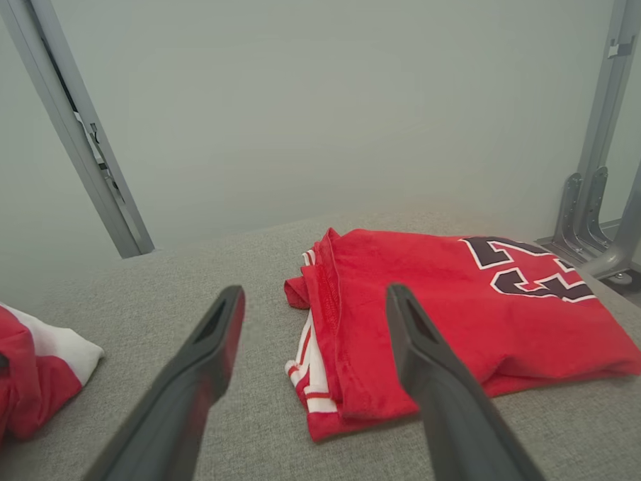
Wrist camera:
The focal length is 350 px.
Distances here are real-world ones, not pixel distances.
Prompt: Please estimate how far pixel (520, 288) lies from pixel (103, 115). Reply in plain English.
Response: I'd say 69.0 cm.

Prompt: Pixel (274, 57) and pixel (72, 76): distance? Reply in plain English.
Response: About 34.2 cm apart.

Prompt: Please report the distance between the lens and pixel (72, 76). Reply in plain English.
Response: Approximately 58.2 cm.

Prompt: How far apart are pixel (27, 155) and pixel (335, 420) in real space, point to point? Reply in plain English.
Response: roughly 72.5 cm

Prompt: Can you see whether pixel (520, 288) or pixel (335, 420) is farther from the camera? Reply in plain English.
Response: Pixel (520, 288) is the farther one.

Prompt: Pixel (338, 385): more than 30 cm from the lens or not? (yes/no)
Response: no

